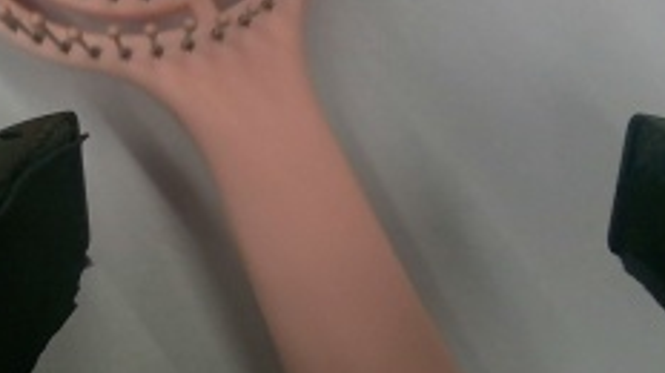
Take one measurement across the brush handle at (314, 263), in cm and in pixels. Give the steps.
Physical size: about 2.3 cm
Edge pixels: (255, 292), (381, 231)
Size in the image = sqrt((381 - 255)^2 + (292 - 231)^2) = 140 px
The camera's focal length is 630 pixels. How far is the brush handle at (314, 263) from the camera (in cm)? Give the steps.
Distance from the camera = focal length * physical size / size in the image = 630 * 2.3 / 140 = 10.3 cm
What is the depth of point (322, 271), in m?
0.098
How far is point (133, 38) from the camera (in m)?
0.102
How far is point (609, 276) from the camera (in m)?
0.131
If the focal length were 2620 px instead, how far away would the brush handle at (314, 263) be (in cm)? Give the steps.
Distance from the camera = focal length * physical size / size in the image = 2620 * 2.3 / 140 = 43.0 cm
